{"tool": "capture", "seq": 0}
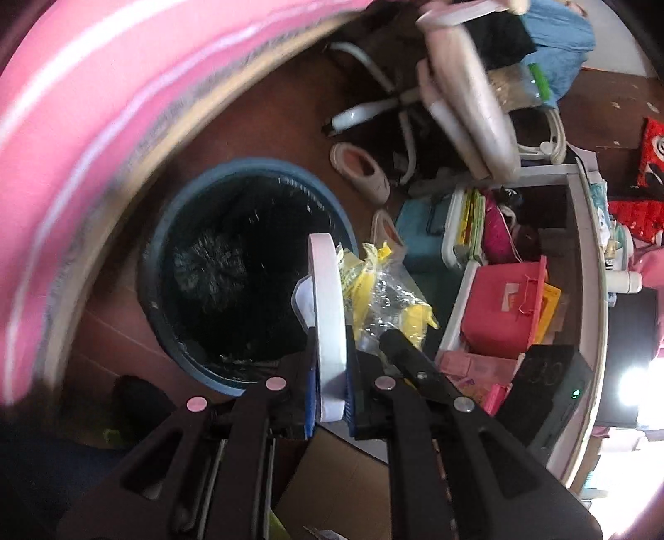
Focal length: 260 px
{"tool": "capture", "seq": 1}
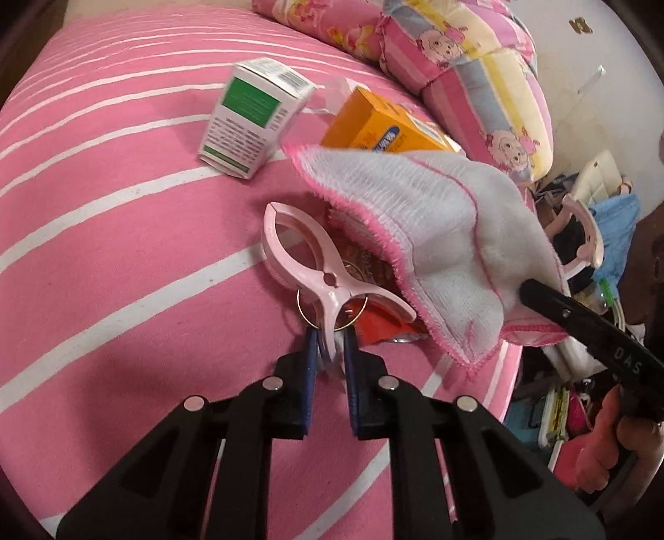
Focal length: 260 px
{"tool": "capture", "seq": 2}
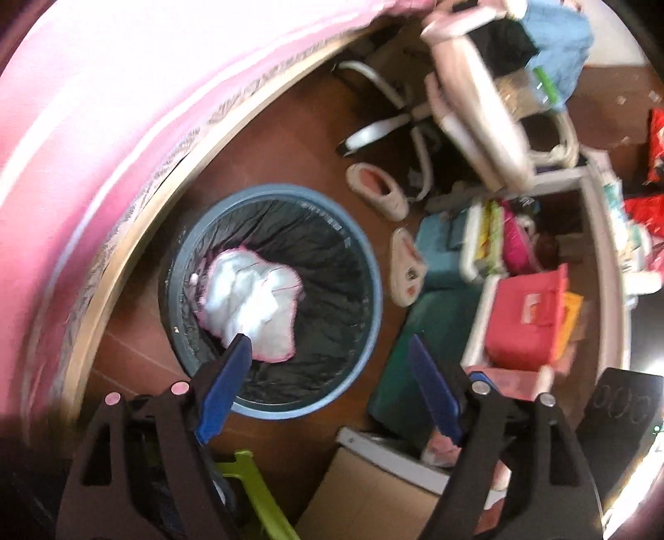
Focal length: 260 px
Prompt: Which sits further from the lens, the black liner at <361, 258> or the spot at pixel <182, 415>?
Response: Looks like the black liner at <361, 258>.

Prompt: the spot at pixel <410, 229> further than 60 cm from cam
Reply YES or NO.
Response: YES

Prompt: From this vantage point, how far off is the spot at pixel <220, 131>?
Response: I'd say 26.8 cm.

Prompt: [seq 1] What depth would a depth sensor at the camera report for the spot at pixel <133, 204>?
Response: It's roughly 11.1 cm from the lens.

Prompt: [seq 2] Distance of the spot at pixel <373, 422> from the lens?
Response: Roughly 77.2 cm from the viewpoint.

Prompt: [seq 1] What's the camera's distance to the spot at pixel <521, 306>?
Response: About 12.9 cm.

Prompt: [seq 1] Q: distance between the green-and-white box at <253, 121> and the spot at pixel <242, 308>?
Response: About 9.9 cm apart.

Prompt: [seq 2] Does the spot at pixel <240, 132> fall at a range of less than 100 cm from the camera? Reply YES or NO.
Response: YES

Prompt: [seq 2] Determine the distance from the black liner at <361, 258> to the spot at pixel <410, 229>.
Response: 63.2 cm or so.

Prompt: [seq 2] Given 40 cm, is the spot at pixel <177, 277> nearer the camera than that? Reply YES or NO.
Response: YES

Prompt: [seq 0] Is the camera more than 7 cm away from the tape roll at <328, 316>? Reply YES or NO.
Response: YES

